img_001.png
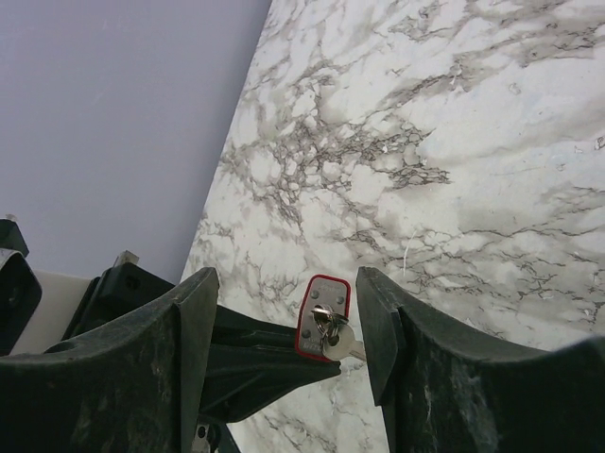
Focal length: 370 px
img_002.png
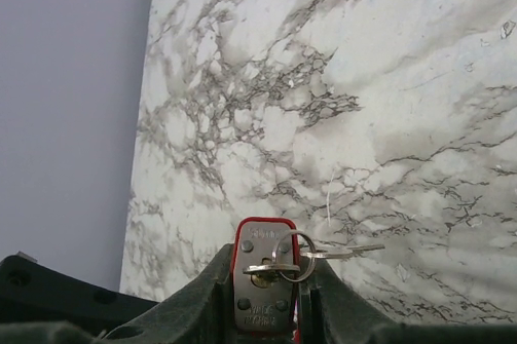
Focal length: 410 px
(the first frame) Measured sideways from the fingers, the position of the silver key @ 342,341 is 0.8 inches to the right.
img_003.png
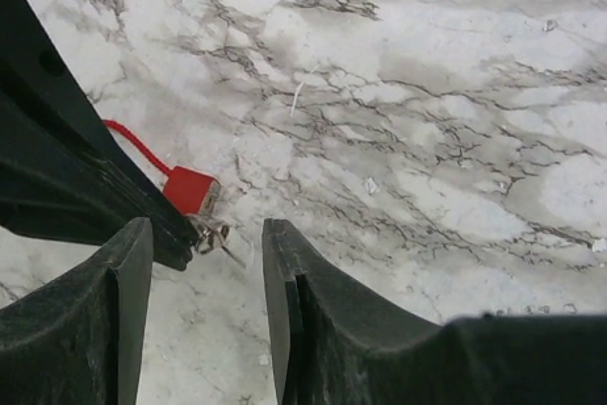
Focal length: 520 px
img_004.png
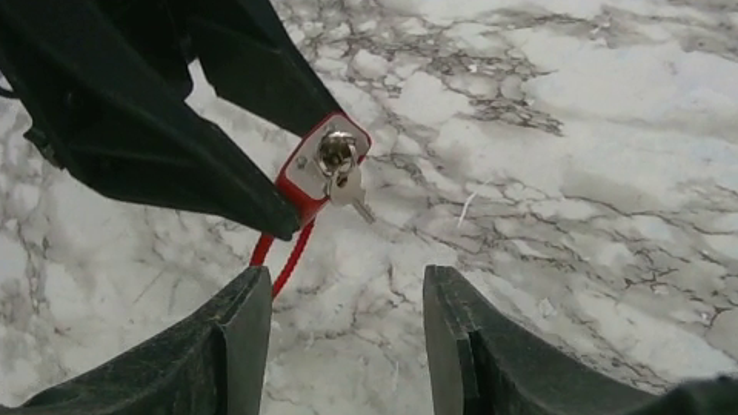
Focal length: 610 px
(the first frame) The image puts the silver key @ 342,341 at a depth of 5.6 inches.
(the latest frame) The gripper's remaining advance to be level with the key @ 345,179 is 1.9 inches.
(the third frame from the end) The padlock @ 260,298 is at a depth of 4.5 inches.
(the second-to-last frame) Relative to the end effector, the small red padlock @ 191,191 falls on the left.
